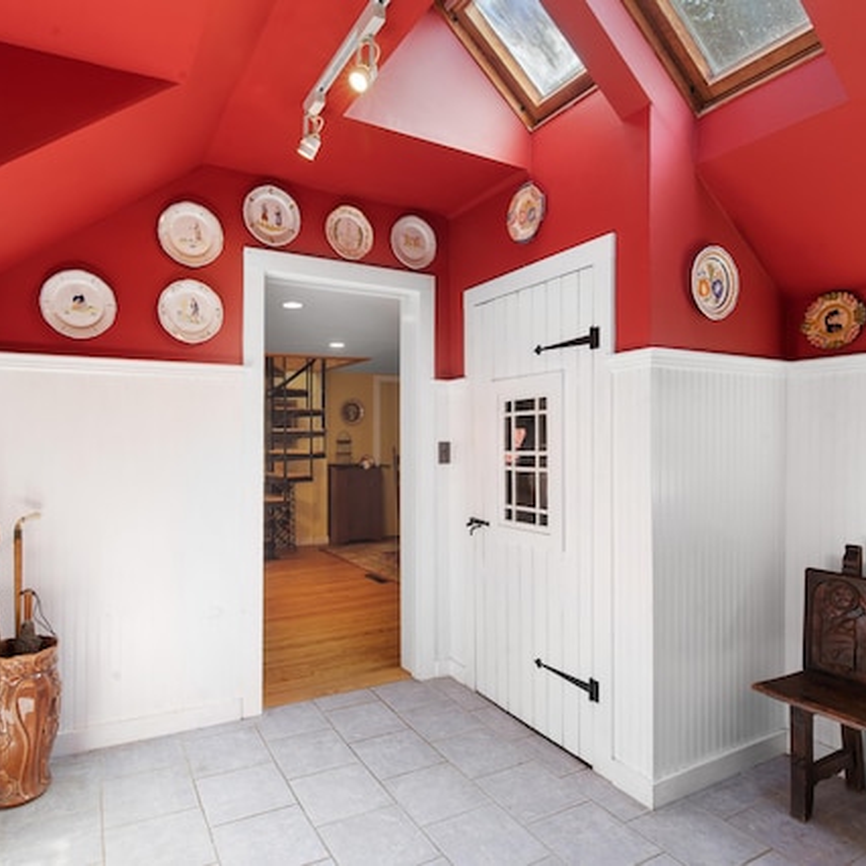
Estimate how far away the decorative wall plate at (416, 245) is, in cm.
324.0
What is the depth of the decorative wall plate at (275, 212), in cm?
288.7
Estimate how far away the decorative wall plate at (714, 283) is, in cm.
235.5
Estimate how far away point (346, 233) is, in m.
3.062
